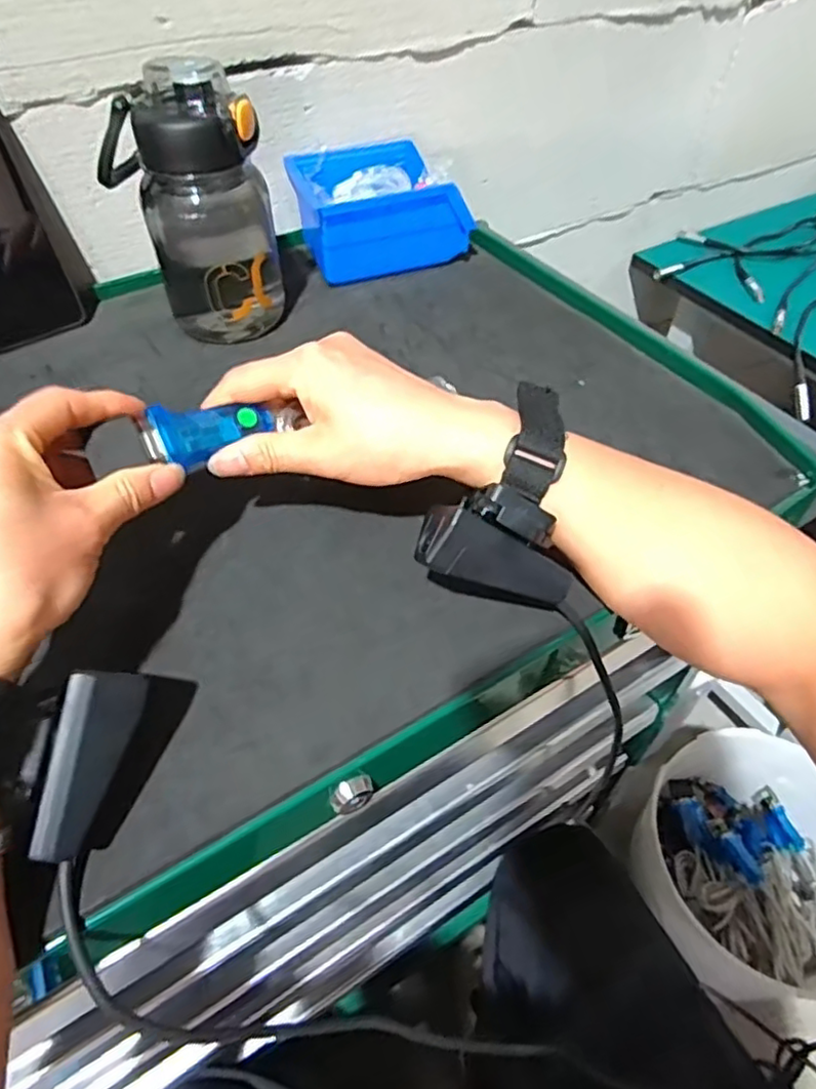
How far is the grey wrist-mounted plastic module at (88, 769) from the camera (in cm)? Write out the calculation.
Endpoints: (112, 672), (57, 865)
Physical size ≈ 7.8 cm
Apparent size = √((112 − 57)² + (865 − 672)²) = 201 px
Focal length ≈ 650 px
Distance from the camera = focal length × physical size ÷ apparent size = 650 × 7.8 ÷ 201 = 25.2 cm
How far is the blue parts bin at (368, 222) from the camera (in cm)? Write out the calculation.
Endpoints: (302, 232), (464, 200)
Physical size ≈ 14.4 cm
Apparent size = √((464 − 302)² + (232 − 200)²) = 165 px
Distance from the camera = focal length × physical size ÷ apparent size = 650 × 14.4 ÷ 165 = 56.7 cm
